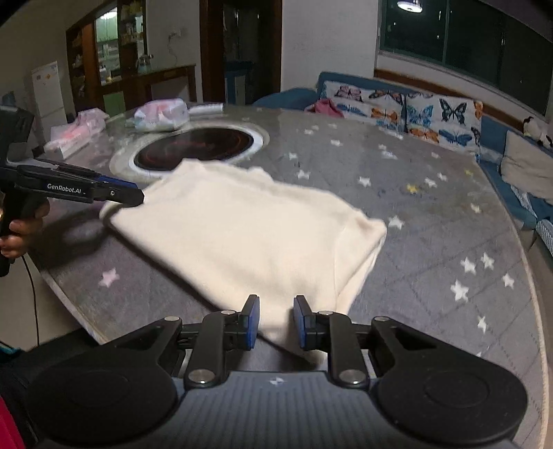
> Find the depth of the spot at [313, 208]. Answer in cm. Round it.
25cm.
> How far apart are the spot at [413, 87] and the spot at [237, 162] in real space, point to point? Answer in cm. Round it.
214cm.
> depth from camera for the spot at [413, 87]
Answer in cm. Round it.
169cm.
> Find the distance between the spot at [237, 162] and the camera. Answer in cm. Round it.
40cm.
